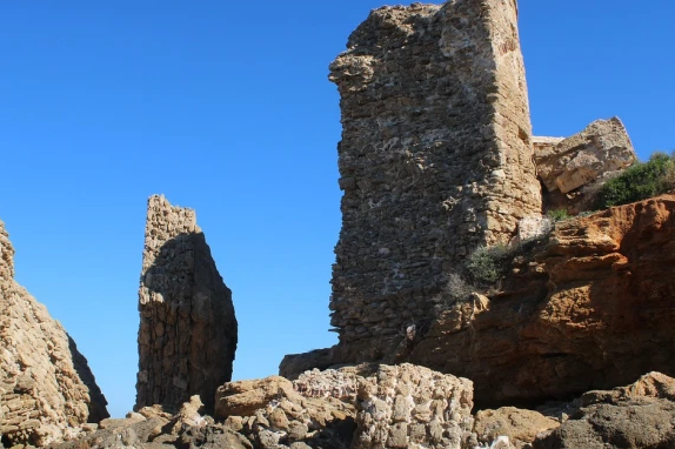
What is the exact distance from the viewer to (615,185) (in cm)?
1315

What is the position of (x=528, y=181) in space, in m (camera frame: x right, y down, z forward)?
(2.85, -0.64, 13.64)

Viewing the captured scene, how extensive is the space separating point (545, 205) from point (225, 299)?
5.62 metres

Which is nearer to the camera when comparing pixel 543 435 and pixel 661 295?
pixel 543 435

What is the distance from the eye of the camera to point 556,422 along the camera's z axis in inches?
370

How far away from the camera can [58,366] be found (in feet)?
41.5

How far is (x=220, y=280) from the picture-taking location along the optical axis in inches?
632

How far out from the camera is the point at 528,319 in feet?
35.2

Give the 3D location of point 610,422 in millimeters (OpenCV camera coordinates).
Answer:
(2125, 1539, 7137)

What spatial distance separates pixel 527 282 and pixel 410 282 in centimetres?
213

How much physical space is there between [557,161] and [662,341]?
16.4 ft

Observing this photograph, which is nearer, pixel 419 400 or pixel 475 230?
pixel 419 400

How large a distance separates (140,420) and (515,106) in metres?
7.11

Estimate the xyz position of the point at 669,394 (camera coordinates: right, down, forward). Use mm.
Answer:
(2725, 1393, 7529)

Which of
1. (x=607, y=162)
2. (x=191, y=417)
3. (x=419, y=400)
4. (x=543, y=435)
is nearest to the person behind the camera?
(x=543, y=435)

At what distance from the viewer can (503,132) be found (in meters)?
13.2

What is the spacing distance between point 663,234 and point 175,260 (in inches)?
320

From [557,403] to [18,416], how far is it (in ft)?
21.0

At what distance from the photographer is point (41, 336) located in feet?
41.1

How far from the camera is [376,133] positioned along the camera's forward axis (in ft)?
46.5

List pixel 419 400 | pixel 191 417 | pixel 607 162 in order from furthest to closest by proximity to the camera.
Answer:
pixel 607 162 > pixel 191 417 > pixel 419 400

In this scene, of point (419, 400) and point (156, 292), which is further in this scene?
point (156, 292)

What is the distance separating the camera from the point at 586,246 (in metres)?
10.5
